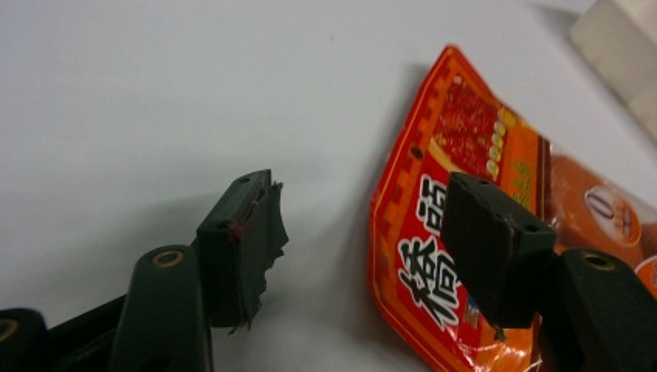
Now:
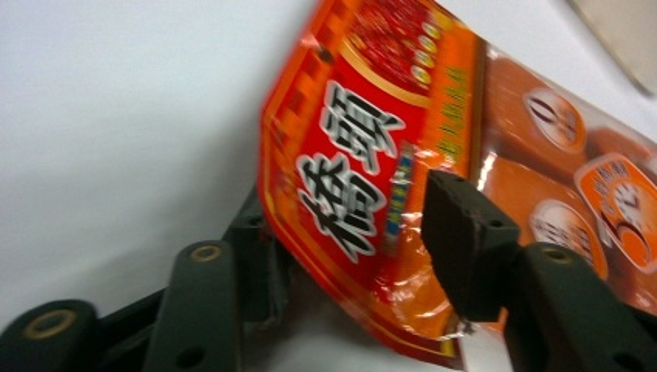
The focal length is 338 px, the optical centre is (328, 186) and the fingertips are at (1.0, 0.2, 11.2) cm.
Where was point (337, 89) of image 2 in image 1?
[426, 180]
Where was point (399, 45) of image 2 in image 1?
[473, 142]
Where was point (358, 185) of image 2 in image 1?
[445, 262]
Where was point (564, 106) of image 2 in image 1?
[620, 203]
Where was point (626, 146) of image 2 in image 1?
out of view
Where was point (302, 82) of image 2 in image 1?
[401, 177]
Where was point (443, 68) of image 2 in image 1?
[510, 163]
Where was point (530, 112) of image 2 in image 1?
[589, 207]
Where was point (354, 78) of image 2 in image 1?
[439, 171]
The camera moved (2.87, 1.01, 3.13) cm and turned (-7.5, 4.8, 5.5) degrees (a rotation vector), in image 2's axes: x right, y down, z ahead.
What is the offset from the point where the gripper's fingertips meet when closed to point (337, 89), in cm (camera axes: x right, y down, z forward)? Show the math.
In image 1: (426, 180)
Lens distortion: small
Corrected for the turn = (426, 180) rotated by (7.5, -4.8, -5.5) degrees = (394, 128)
Parallax in x = 394 - 337 = 57 px
Pixels from centre = 394 - 328 = 66 px
Depth = (focal length · move right - pixels from centre · move ahead) / parallax = (338 · 2.87 - 66 · 3.13) / 57 = (970.06 - 206.58) / 57 = 763.48 / 57 = 13.4 cm
Right of the camera = (x - centre x) · depth / focal length = (337 - 328) · 13.4 / 338 = 0.4 cm
Down from the camera = (y - centre y) · depth / focal length = (89 - 186) · 13.4 / 338 = -3.8 cm
Offset = (right, down, depth) - fingertips = (0.4, -3.8, 13.4) - (1.0, 0.2, 11.2) = (-0.6, -4.0, 2.2) cm
Between the fingers? no
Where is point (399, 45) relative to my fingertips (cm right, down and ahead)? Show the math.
In image 1: (473, 142)
Lens distortion: small
Corrected for the turn = (473, 142) rotated by (7.5, -4.8, -5.5) degrees = (437, 86)
Parallax in y = 86 - 45 = 41 px
Pixels from centre = 86 - 186 = -100 px
Depth = (focal length · move down - pixels from centre · move ahead) / parallax = (338 · 1.01 - (-100) · 3.13) / 41 = (341.38 - (-313)) / 41 = 654.38 / 41 = 16.0 cm
Right of the camera = (x - centre x) · depth / focal length = (399 - 328) · 16.0 / 338 = 3.4 cm
Down from the camera = (y - centre y) · depth / focal length = (45 - 186) · 16.0 / 338 = -6.7 cm
Offset = (right, down, depth) - fingertips = (3.4, -6.7, 16.0) - (1.0, 0.2, 11.2) = (2.4, -6.9, 4.8) cm
Between the fingers? no
